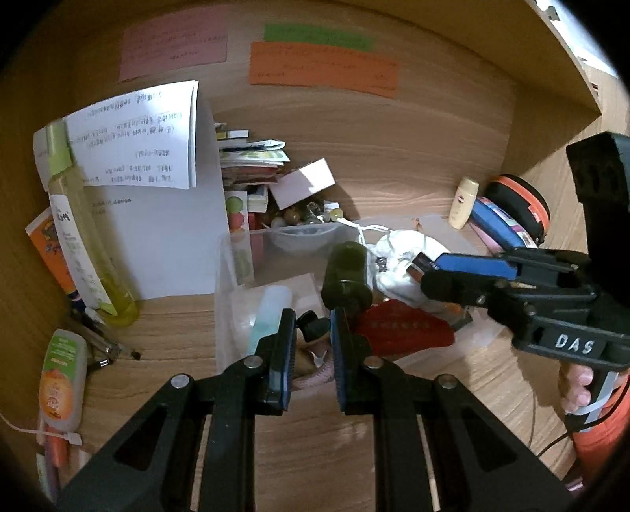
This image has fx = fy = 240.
Q: width of the dark green bottle?
A: Side to side, the width of the dark green bottle is about 0.033 meters.
Q: Could you estimate how far the dark green bottle is from the camera?
A: The distance from the camera to the dark green bottle comes out to 0.176 meters.
